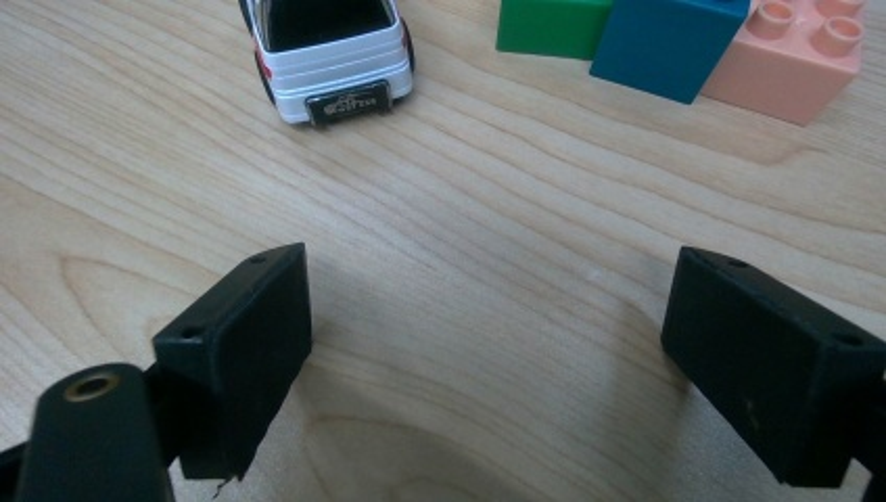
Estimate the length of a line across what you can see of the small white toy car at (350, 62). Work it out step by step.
True size ≈ 3.9 cm
Opposite edges: (258, 62), (412, 62)
Size in pixels = 412 - 258 = 154 px
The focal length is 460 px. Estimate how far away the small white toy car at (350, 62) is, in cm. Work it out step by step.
Distance from the camera = focal length * true size / size in pixels = 460 * 3.9 / 154 = 11.6 cm
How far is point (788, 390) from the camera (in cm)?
6.1
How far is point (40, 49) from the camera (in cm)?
14.6
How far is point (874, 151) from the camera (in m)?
0.126
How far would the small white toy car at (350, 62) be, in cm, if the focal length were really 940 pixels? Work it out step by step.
Distance from the camera = focal length * true size / size in pixels = 940 * 3.9 / 154 = 23.8 cm
